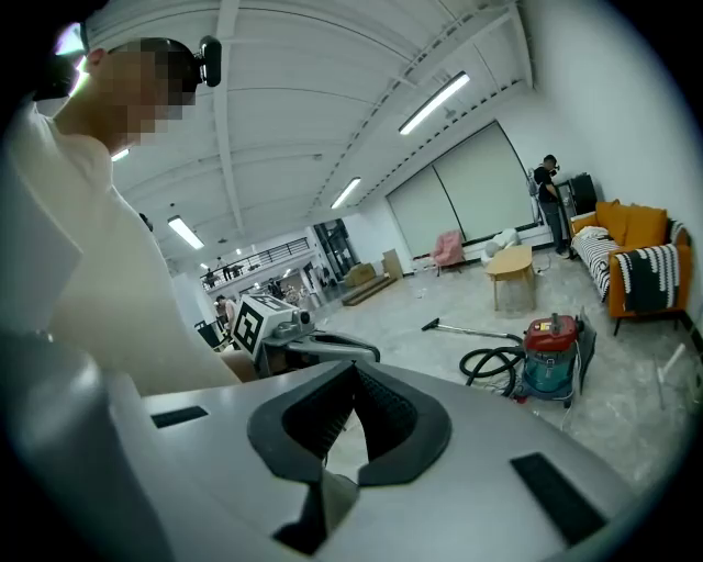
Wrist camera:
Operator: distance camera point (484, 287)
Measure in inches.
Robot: 83.3 in
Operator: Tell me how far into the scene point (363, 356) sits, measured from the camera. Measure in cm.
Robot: 16.9 cm
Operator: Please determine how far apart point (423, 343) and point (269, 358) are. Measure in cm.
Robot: 183.8 cm
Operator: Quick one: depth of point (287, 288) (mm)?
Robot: 5448 mm
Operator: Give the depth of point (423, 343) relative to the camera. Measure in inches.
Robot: 66.2 in
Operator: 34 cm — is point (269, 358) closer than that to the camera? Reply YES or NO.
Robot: YES
